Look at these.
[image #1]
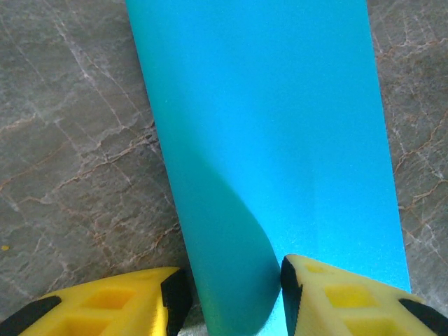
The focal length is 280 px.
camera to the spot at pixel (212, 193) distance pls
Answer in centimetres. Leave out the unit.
8.5
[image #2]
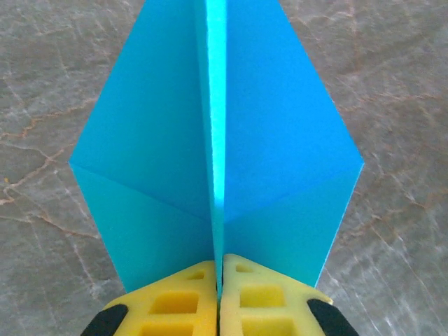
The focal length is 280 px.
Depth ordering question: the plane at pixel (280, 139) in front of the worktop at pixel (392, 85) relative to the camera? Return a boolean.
True
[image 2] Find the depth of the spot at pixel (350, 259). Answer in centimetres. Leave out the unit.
13.4
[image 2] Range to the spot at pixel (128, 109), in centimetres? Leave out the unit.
7.4
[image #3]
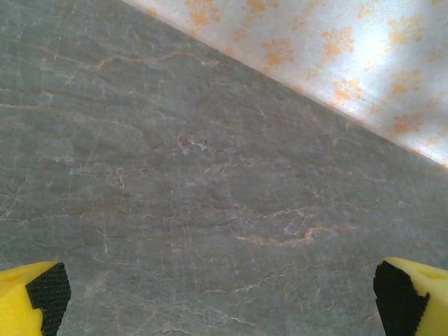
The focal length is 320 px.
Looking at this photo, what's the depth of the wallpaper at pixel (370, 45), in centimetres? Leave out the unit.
50.2
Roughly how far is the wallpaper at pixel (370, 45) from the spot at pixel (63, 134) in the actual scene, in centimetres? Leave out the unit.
46.7
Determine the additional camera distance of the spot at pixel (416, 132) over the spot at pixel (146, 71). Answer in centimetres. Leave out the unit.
20.2
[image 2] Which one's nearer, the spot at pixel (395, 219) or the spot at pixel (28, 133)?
spot at pixel (28, 133)
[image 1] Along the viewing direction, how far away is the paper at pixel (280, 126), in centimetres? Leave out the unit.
9.2
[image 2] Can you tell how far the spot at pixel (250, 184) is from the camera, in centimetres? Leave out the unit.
7.7
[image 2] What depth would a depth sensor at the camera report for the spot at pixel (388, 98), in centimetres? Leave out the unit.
14.8
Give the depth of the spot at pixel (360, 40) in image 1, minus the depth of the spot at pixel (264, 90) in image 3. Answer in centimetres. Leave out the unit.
-41.3
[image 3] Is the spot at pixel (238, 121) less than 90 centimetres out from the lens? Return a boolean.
True
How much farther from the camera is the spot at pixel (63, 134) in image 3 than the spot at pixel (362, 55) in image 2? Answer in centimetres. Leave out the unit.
16.1
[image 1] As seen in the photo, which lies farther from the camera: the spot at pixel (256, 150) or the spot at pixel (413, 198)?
spot at pixel (413, 198)
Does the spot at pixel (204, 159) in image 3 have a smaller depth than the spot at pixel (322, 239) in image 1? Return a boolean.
False
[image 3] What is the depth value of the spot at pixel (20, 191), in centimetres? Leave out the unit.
26.1
